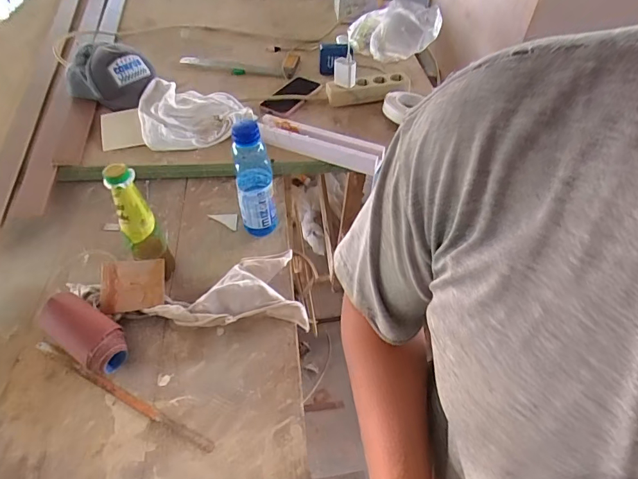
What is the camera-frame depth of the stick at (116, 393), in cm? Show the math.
Opposite edges: (38, 343), (213, 450)
Real size across the line of sight ~ 27.5 cm
Apparent size = sqrt((213 - 38)**2 + (450 - 343)**2) = 205 px
Focal length ~ 410 px
Depth = focal length * real size / apparent size = 410 * 27.5 / 205 = 55.0 cm
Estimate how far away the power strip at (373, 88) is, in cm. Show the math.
Opposite edges: (327, 96), (410, 82)
Real size across the line of sight ~ 20.4 cm
Apparent size = sqrt((410 - 327)**2 + (96 - 82)**2) = 84 px
Depth = focal length * real size / apparent size = 410 * 20.4 / 84 = 99.6 cm
